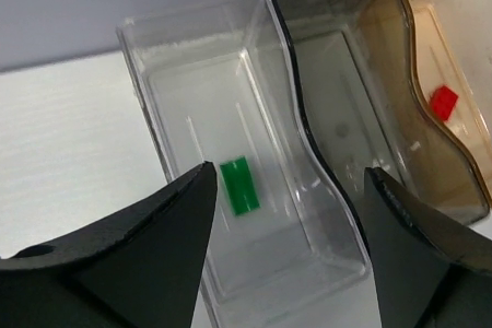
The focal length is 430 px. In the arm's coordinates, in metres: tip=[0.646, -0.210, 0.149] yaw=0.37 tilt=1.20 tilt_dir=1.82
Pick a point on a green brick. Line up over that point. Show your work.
Green brick: pixel (237, 179)
Where the gripper would land: (243, 206)
Offset right in the image ≈ -0.006 m
Offset up in the image ≈ 0.015 m
Image right, in the arm's axes = (cos(yaw), sin(yaw)) = (cos(0.37), sin(0.37)) = (0.932, 0.362)
Image up, in the arm's axes = (-sin(yaw), cos(yaw)) = (-0.362, 0.932)
Move = offset right · image right + offset up · image up = -0.006 · (0.932, 0.362) + 0.015 · (-0.362, 0.932) = (-0.011, 0.012) m
New position = tip + move = (0.646, -0.210) + (-0.011, 0.012) = (0.635, -0.198) m
Distance to move = √((-0.011)² + 0.012²) = 0.016 m
Already lined up (within 0.02 m)? 0.016 < 0.02, so yes
